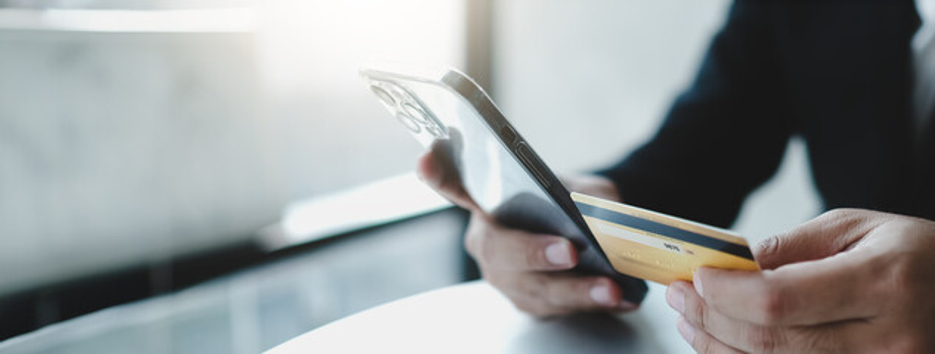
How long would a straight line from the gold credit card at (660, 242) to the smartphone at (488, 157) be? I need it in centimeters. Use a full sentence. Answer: As the crow flies, the gold credit card at (660, 242) to the smartphone at (488, 157) is 9.3 cm.
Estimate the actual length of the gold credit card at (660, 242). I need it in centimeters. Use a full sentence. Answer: In real life, the gold credit card at (660, 242) is about 7.6 cm long.
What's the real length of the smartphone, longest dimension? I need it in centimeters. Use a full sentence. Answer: The estimate for the length of the smartphone is 15.7 cm.
